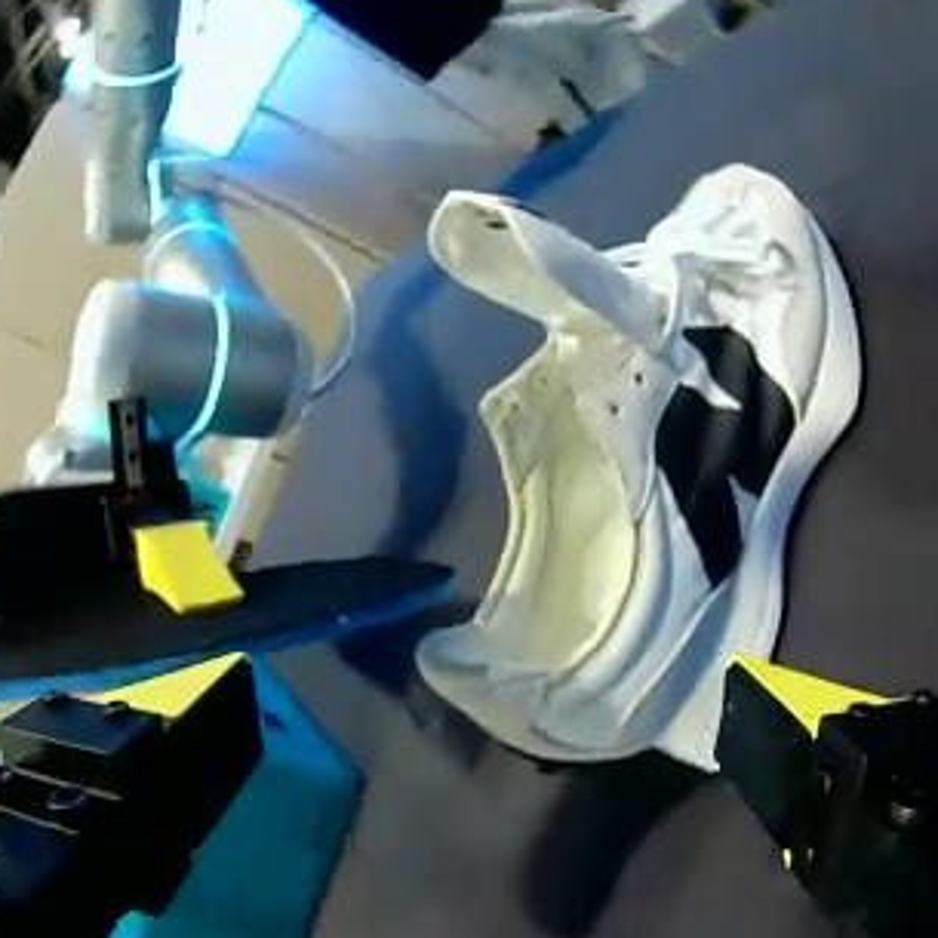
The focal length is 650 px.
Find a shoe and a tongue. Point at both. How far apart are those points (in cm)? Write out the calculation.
Shoe: pixel (687, 392), depth ≈ 22.7 cm
Tongue: pixel (604, 296), depth ≈ 21.2 cm
Gap in the image plane ≈ 4.5 cm
Depth gap = 22.7 − 21.2 = 1.5 cm
Total distance = √(gap in the image plane² + depth gap²) = √(4.5² + 1.5²) = 4.7 cm
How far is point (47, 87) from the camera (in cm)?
465.9
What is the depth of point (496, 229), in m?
0.236
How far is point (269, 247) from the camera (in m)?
2.125
